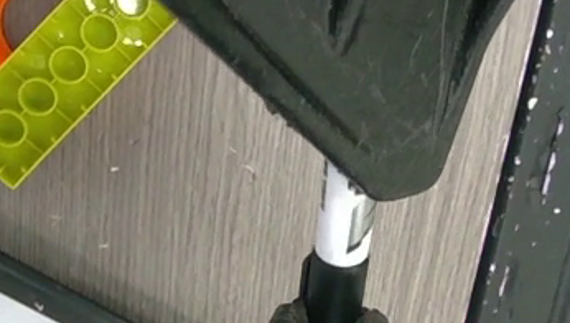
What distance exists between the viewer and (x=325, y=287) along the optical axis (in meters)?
0.129

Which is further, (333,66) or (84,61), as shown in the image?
(84,61)

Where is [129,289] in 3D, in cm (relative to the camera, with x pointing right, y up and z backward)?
(-6.9, -5.7, -31.9)

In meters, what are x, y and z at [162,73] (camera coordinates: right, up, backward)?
(-0.049, 0.035, -0.300)

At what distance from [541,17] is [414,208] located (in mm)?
101

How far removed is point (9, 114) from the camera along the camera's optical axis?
0.872 ft

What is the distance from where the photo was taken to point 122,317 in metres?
0.304

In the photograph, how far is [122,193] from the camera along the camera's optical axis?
30.9cm

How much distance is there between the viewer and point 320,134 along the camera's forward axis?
94mm

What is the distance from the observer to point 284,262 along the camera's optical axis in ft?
1.068

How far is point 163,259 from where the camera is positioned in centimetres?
31.8

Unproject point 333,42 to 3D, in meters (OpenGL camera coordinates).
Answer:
(0.006, 0.014, -0.086)

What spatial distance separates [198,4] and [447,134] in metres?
0.051

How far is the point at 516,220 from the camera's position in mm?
336

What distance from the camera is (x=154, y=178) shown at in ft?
1.014

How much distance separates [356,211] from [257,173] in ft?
0.641

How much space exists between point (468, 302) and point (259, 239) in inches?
4.35

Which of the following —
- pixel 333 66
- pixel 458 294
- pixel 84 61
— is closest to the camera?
pixel 333 66

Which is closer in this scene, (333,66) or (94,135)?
(333,66)

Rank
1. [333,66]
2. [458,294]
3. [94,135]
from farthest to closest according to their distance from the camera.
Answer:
[458,294] > [94,135] > [333,66]

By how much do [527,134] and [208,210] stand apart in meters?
0.150

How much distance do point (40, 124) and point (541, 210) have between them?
8.90 inches
